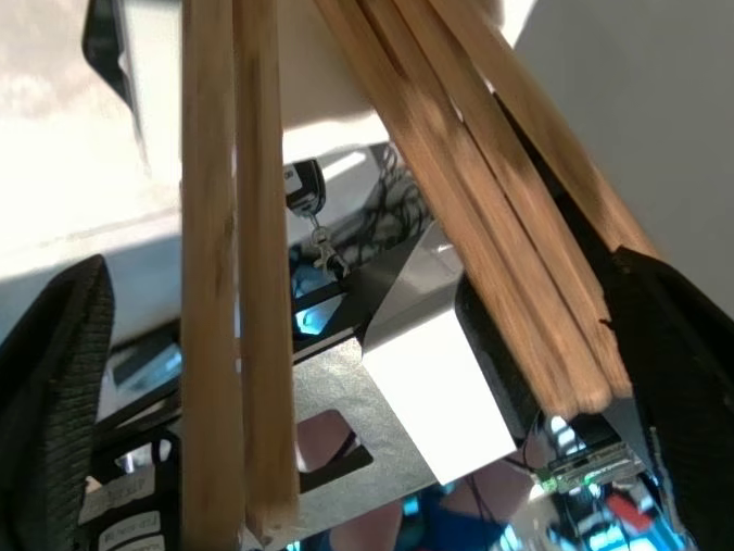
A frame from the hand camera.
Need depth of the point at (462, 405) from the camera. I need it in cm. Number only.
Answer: 38.9
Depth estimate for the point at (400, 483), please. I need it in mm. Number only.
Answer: 425
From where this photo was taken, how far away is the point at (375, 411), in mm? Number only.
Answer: 378
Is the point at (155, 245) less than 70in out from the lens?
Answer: Yes.
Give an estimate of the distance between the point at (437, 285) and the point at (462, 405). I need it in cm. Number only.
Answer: 7.9
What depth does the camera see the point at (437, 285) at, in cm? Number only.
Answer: 34.9
